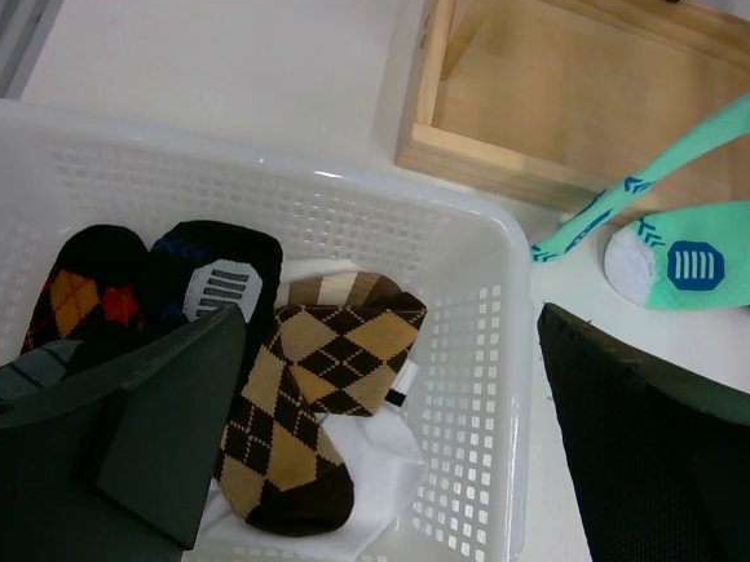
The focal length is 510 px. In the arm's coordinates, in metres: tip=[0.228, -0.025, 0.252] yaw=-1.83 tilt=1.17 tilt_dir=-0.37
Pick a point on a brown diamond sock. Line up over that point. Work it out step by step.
Brown diamond sock: at (296, 397)
Where the gripper would land: (315, 366)
Offset right in the picture ≈ -0.012 m
Offset up in the picture ≈ -0.020 m
Picture right, in the arm's axes = (cos(yaw), sin(yaw)) = (cos(-1.83), sin(-1.83)) = (-0.256, -0.967)
Picture up, in the arm's axes = (-sin(yaw), cos(yaw)) = (0.967, -0.256)
Move = offset right · picture right + offset up · picture up = -0.012 · (-0.256, -0.967) + (-0.020) · (0.967, -0.256) = (-0.016, 0.017) m
Goal = tip + move = (0.228, -0.025) + (-0.016, 0.017) = (0.212, -0.008) m
Distance to move = √((-0.016)² + 0.017²) = 0.023 m
Already lined up (within 0.02 m)? 0.023 ≥ 0.02, so no
